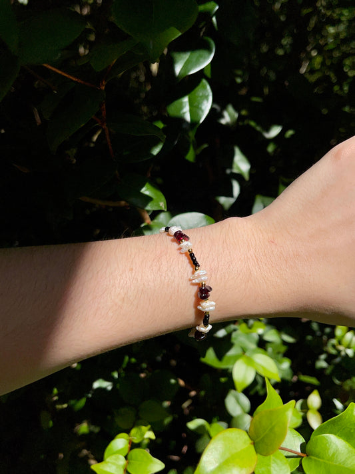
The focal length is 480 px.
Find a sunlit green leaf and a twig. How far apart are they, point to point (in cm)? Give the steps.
Sunlit green leaf: pixel (270, 428), depth ≈ 24.9 cm
Twig: pixel (70, 77), depth ≈ 27.6 cm
Offset in the image plane ≈ 21.9 cm
Depth offset = 27.6 − 24.9 = 2.7 cm
Total distance = √(offset in the image plane² + depth offset²) = √(21.9² + 2.7²) = 22.1 cm
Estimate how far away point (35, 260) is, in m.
0.29
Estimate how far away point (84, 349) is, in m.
0.29
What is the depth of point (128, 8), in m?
0.22
